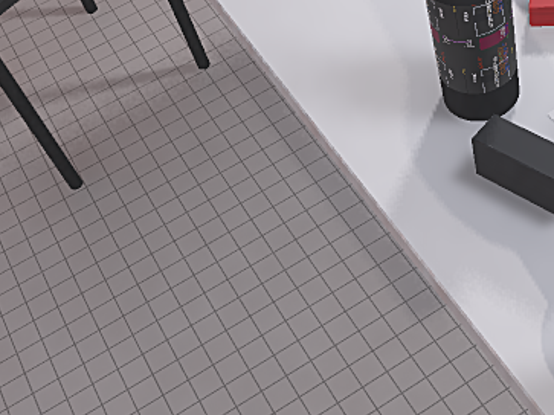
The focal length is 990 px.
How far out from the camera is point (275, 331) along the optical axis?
175.6cm

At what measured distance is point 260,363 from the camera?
67.96 inches

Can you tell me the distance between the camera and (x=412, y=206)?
0.897 meters

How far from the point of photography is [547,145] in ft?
2.732

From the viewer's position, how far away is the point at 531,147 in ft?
2.743
